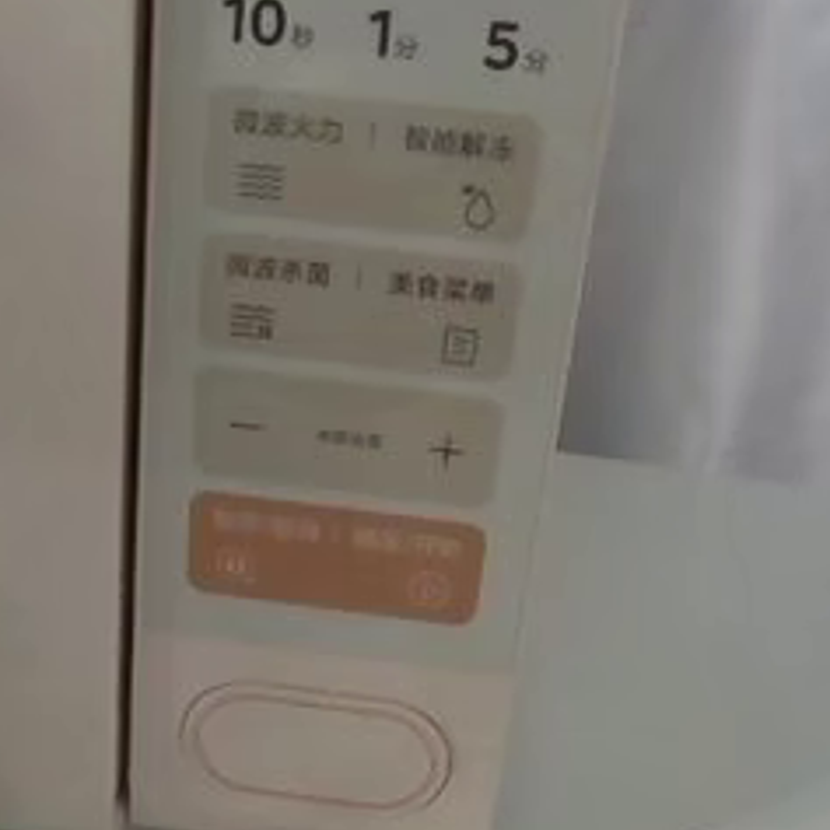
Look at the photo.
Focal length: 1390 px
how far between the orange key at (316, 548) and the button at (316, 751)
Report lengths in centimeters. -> 5 cm
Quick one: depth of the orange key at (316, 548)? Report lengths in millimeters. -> 275 mm
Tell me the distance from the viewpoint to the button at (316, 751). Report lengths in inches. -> 12 in
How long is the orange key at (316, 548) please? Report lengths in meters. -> 0.06 m
